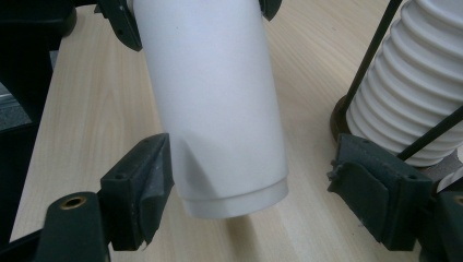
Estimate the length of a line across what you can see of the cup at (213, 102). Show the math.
Real span ≈ 5.5 cm
Endpoints: (160, 113), (274, 91)
Span in pixels = √((274 − 160)² + (113 − 91)²) = 116 px
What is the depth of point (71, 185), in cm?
19.7
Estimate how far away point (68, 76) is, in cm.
28.6
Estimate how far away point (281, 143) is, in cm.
11.5
